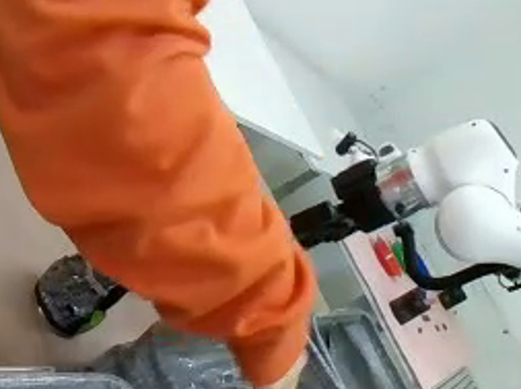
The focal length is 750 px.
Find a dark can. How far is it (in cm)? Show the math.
Pixel: (75, 295)
Edges: (47, 269), (100, 321)
Size in the image = sqrt((100 - 47)^2 + (321 - 269)^2) = 74 px
Physical size ≈ 6.0 cm
Distance from the camera = focal length * physical size / size in the image = 750 * 6.0 / 74 = 60.8 cm
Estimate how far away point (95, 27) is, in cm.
36.4
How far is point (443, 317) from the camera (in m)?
2.66
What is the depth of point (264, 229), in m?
0.45
